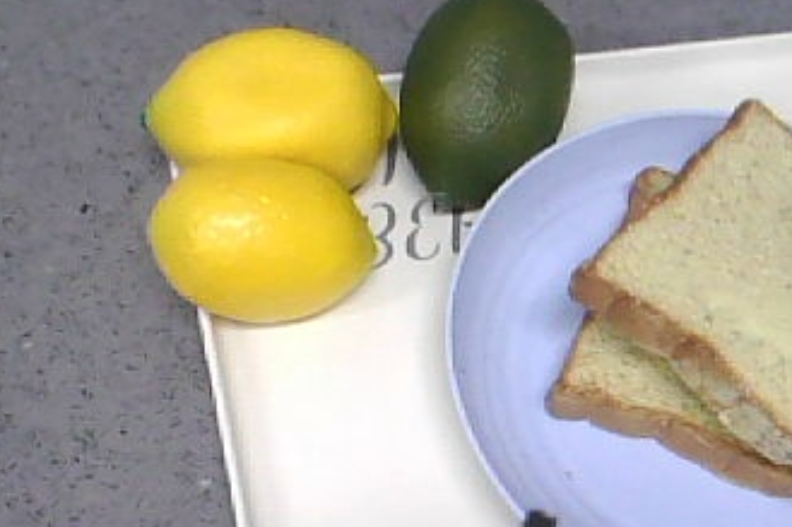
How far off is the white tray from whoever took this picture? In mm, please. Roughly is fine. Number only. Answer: 418
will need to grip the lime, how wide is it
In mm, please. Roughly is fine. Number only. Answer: 78
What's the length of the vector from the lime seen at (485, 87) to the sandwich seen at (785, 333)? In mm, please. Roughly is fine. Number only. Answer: 142
